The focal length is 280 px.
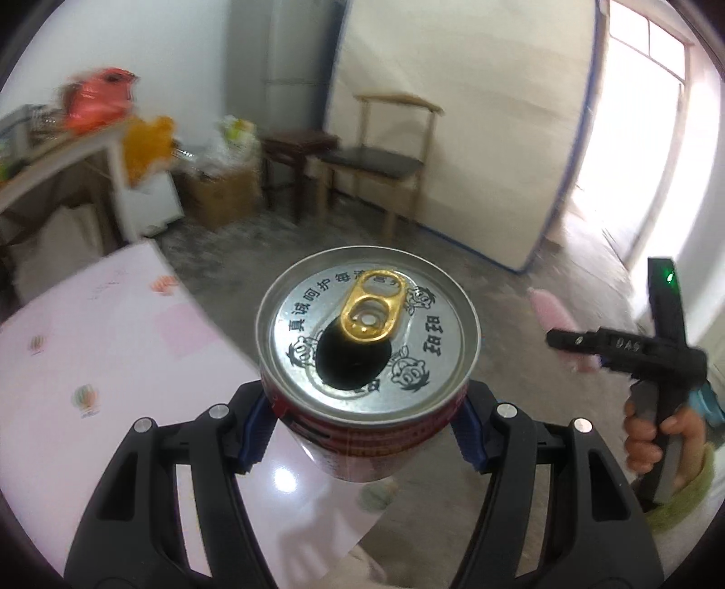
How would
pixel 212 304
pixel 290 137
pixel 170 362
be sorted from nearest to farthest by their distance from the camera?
pixel 170 362 → pixel 212 304 → pixel 290 137

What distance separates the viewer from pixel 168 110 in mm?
1262

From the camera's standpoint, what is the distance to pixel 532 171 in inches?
41.13

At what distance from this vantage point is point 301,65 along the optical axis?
1.295m

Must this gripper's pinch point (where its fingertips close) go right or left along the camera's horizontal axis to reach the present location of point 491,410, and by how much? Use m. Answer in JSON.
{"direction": "right", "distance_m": 0.039}

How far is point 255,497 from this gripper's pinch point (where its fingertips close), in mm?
169

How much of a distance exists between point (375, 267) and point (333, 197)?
1762 mm

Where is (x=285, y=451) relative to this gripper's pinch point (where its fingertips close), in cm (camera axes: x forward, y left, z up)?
(7.7, 6.9, -10.8)

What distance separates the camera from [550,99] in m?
0.821

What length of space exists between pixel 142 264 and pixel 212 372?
0.943 ft

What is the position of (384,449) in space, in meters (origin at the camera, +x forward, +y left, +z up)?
(0.062, -0.005, -0.041)

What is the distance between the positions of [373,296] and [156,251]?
1.684ft

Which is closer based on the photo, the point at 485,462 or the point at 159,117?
the point at 485,462

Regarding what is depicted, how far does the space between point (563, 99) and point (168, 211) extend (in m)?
2.103

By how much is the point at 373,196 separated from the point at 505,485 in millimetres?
1685

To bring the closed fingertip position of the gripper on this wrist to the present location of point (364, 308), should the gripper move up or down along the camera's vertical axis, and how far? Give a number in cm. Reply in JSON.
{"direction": "up", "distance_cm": 2.9}

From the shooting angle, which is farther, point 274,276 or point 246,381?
point 274,276

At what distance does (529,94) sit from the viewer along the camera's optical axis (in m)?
0.872

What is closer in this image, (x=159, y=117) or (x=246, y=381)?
(x=246, y=381)

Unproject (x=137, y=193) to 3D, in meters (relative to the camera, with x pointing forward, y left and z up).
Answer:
(1.075, 1.239, 0.518)

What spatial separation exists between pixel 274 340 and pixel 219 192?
1.466 metres

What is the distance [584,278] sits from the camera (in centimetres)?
140.0

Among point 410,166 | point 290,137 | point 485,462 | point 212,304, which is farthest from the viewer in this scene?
point 290,137

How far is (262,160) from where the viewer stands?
1.486 metres

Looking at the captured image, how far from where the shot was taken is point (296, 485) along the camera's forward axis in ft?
0.605

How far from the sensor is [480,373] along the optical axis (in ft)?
2.774

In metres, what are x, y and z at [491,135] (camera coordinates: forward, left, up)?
(1.082, -0.606, 0.731)
